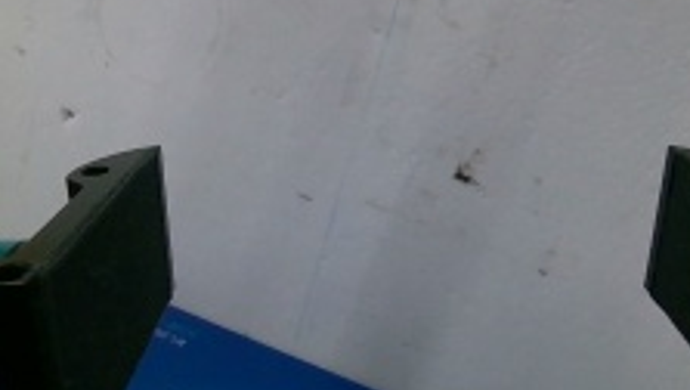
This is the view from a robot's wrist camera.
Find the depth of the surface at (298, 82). Depth: 244 millimetres.
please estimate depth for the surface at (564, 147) Depth: 227 millimetres.
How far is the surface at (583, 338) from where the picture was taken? The surface at (583, 338) sits about 233 millimetres away.
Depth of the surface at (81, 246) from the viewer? 78 millimetres from the camera.
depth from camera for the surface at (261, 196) About 252 millimetres from the camera.
